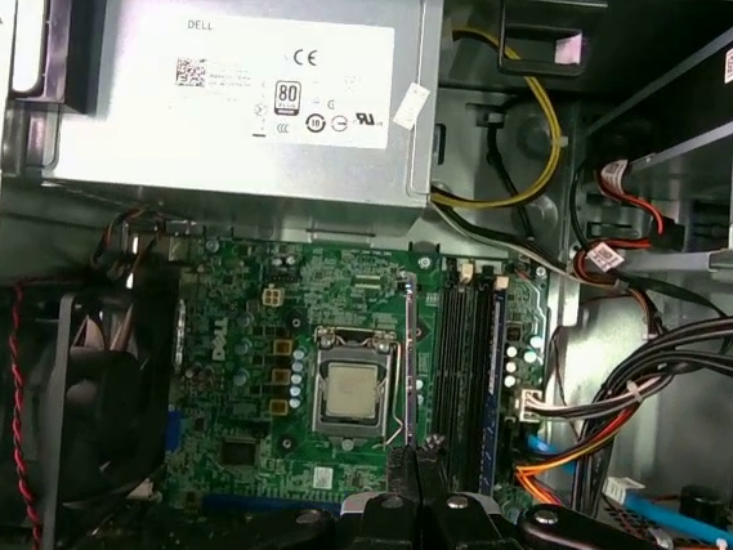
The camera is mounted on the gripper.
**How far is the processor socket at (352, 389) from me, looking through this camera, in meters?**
0.313 meters

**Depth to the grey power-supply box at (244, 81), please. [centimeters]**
17.7 centimeters

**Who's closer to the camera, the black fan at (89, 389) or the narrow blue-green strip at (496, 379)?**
the black fan

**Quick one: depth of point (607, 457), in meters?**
0.262 meters

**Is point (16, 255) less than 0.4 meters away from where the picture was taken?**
yes

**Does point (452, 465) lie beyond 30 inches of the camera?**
no

